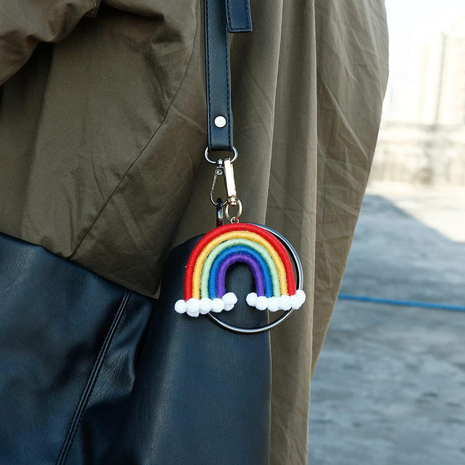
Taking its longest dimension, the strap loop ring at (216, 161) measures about 2.4 cm.
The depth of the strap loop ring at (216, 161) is 79.2 cm.
